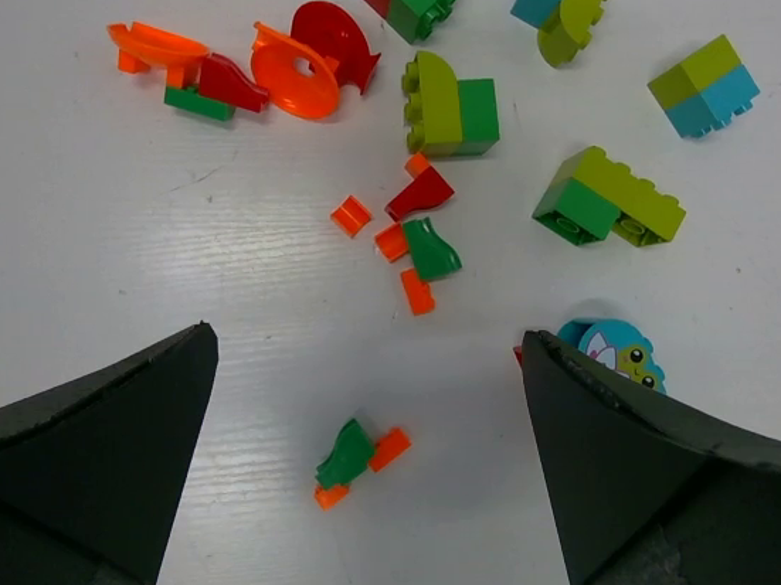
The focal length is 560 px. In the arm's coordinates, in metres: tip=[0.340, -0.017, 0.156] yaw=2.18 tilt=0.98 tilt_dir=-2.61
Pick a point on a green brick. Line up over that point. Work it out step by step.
Green brick: at (571, 210)
Spot straight below the gripper: (349, 329)
Gap right in the image ≈ 0.110 m
Gap up in the image ≈ 0.062 m
Image right, in the arm's axes = (cos(yaw), sin(yaw)) = (cos(2.18), sin(2.18)) = (-0.572, 0.820)
Image up, in the arm's axes = (-sin(yaw), cos(yaw)) = (-0.820, -0.572)
Move = gap right × image right + gap up × image up = 0.110 × (-0.572, 0.820) + 0.062 × (-0.820, -0.572) = (-0.114, 0.055) m
Target = tip + move = (0.340, -0.017) + (-0.114, 0.055) = (0.226, 0.038) m
Length of the move = √((-0.114)² + 0.055²) = 0.127 m
Already lined up (within 0.02 m)? 0.127 ≥ 0.02, so no
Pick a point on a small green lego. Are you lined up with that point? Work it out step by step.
Small green lego: at (437, 261)
Spot straight below the gripper: (349, 329)
Gap right in the image ≈ 0.045 m
Gap up in the image ≈ 0.036 m
Image right, in the arm's axes = (cos(yaw), sin(yaw)) = (cos(2.18), sin(2.18)) = (-0.572, 0.820)
Image up, in the arm's axes = (-sin(yaw), cos(yaw)) = (-0.820, -0.572)
Move = gap right × image right + gap up × image up = 0.045 × (-0.572, 0.820) + 0.036 × (-0.820, -0.572) = (-0.055, 0.016) m
Target = tip + move = (0.340, -0.017) + (-0.055, 0.016) = (0.285, -0.001) m
Length of the move = √((-0.055)² + 0.016²) = 0.057 m
Lined up (within 0.02 m)? 0.057 ≥ 0.02, so no
